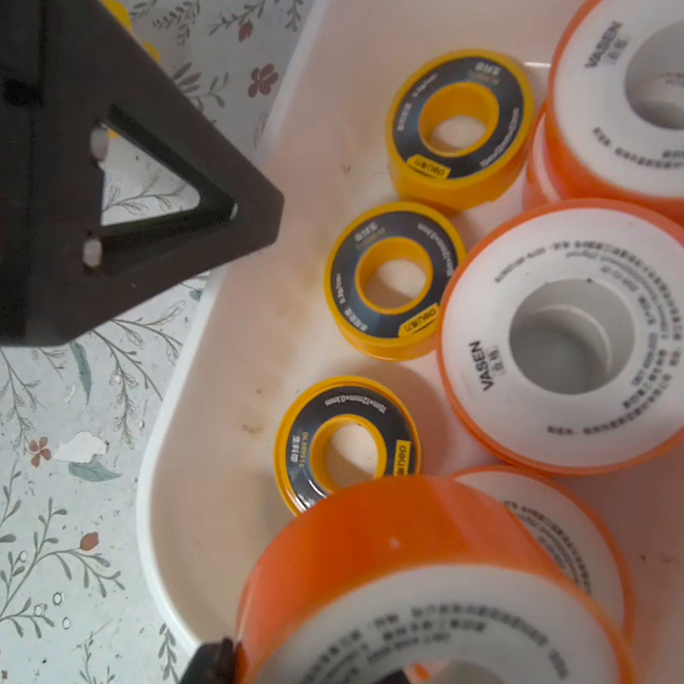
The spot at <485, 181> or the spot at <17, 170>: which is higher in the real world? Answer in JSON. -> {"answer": "spot at <17, 170>"}
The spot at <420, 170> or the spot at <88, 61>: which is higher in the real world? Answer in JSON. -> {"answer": "spot at <88, 61>"}
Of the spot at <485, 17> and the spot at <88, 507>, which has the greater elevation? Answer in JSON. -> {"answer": "spot at <485, 17>"}
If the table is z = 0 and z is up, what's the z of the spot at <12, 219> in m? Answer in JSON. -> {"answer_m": 0.139}
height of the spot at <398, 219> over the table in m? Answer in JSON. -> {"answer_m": 0.021}
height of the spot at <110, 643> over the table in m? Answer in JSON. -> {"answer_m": 0.000}
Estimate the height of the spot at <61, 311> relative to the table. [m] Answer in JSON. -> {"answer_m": 0.125}
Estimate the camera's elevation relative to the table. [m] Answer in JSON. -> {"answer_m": 0.201}
